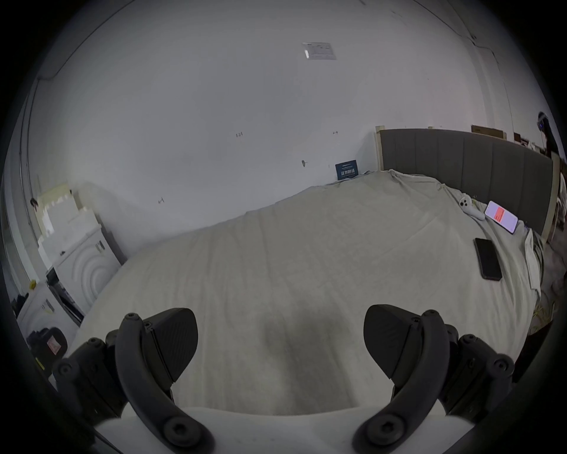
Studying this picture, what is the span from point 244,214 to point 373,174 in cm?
88.6

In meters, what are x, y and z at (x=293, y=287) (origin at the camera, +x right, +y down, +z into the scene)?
(0.024, 0.146, 0.392)

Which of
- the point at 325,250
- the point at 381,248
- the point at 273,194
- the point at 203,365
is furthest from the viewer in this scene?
the point at 273,194

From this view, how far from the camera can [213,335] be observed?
1.010 ft

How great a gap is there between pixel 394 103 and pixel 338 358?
1.64 metres

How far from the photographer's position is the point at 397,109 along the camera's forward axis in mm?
951

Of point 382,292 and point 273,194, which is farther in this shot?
point 273,194

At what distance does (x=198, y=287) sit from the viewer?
18.32 inches

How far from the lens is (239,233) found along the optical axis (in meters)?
0.75

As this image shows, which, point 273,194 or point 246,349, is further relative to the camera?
point 273,194

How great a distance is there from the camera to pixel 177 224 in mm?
1002

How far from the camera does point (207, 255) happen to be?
25.19 inches

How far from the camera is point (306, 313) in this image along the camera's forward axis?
1.051ft

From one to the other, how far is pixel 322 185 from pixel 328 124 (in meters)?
0.42

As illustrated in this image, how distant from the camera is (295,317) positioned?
31.8 centimetres

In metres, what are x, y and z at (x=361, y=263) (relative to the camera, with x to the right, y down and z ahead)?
(0.199, 0.092, 0.396)

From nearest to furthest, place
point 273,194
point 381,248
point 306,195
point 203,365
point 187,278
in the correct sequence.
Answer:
point 203,365 < point 381,248 < point 187,278 < point 306,195 < point 273,194

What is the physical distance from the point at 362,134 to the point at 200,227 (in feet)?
4.30

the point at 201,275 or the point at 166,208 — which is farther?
the point at 166,208

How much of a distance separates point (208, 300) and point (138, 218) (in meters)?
1.02

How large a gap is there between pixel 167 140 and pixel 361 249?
1155mm

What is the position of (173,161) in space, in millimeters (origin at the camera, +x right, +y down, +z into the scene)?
(-684, -406, 845)

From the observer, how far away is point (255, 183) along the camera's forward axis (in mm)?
1014
